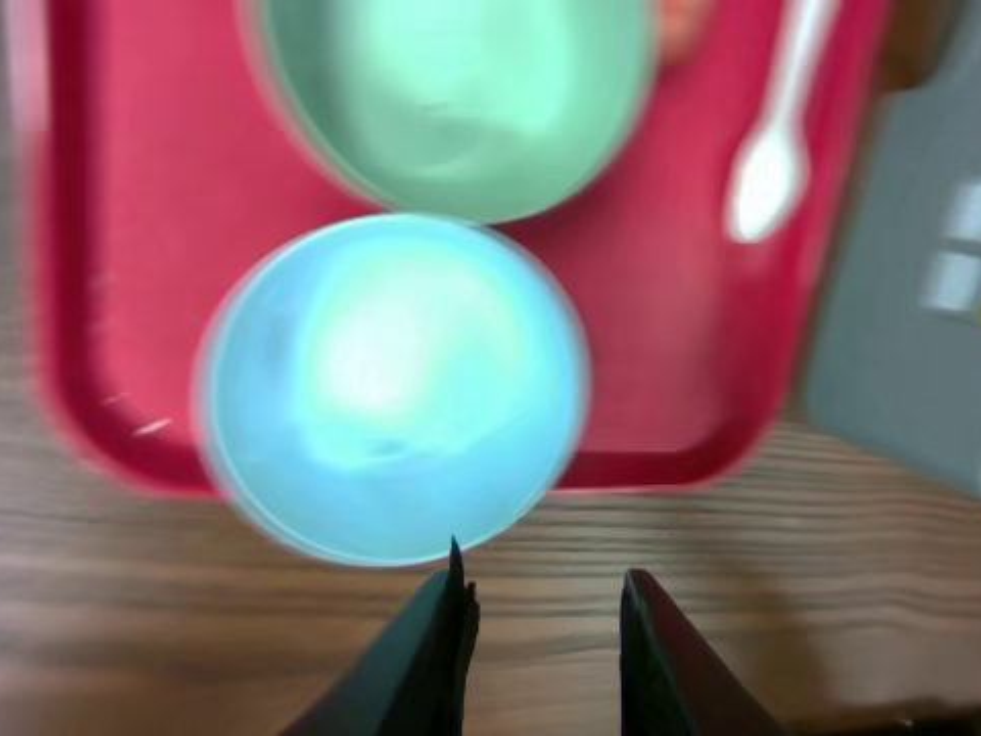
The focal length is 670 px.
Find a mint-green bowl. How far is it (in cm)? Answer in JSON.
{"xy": [454, 93], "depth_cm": 24.0}
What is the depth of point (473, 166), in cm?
24.9
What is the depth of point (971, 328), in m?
0.27
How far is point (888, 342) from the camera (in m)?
0.31
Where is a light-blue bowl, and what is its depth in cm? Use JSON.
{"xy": [393, 389], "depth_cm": 24.8}
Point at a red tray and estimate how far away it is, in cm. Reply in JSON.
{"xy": [117, 307], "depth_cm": 22.4}
